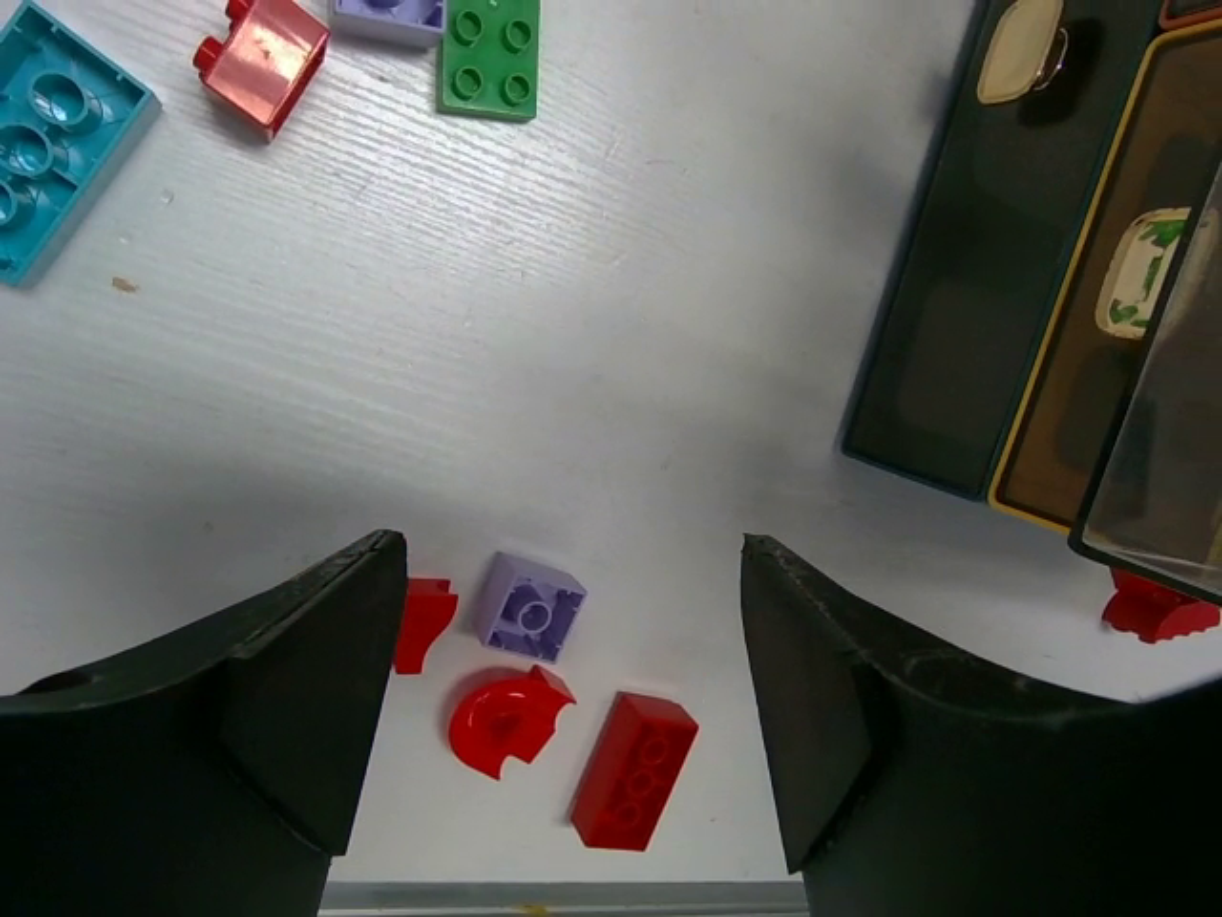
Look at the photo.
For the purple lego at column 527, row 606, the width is 0.036 metres.
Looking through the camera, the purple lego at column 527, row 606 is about 0.279 metres away.
